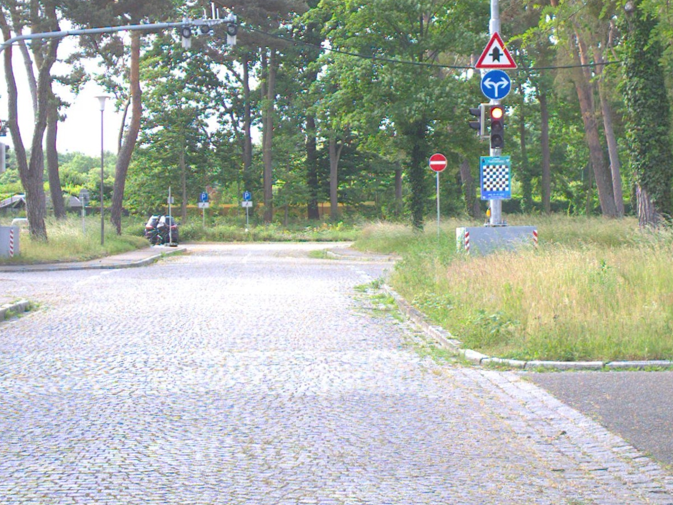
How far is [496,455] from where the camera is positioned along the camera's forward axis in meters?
12.3

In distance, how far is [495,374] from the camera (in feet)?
62.0

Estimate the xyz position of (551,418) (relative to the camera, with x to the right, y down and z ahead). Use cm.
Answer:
(162, 125, 1467)

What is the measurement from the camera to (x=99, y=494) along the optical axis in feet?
33.5

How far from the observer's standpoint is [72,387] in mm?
16172

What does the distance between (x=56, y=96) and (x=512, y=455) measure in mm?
51354

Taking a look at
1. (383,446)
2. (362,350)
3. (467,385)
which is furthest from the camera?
(362,350)

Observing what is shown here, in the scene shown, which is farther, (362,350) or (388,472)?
(362,350)

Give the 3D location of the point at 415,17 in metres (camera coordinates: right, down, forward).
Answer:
(2.82, -8.28, 68.43)

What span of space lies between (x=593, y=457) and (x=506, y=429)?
133 cm

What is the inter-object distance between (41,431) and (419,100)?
177 ft

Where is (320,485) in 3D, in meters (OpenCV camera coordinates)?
(-0.09, 1.27, 10.65)

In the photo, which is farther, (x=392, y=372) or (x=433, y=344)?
(x=433, y=344)

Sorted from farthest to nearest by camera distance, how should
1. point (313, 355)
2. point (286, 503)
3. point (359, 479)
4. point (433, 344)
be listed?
point (433, 344)
point (313, 355)
point (359, 479)
point (286, 503)

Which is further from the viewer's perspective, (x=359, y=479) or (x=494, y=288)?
(x=494, y=288)

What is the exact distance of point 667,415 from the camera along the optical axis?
1434cm

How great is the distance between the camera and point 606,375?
1819cm

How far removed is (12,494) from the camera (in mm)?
10254

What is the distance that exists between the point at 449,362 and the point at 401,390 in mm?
3974

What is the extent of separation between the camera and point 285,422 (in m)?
13.6

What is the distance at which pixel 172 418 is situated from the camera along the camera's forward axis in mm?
13805

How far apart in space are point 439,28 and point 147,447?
57943mm

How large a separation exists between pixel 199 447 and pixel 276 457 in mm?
536
